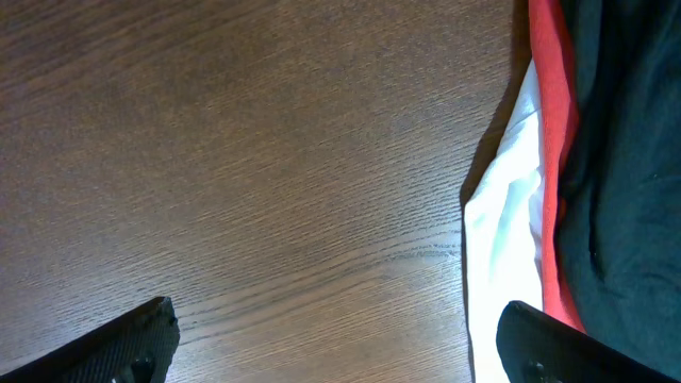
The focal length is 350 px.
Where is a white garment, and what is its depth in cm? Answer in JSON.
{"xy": [502, 213], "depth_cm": 21.4}
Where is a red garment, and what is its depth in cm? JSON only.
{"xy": [549, 36], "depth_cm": 17.3}
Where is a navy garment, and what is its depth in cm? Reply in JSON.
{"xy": [620, 179], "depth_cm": 17.9}
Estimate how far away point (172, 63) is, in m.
0.185
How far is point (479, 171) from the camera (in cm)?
21.0
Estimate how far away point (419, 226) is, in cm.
22.0
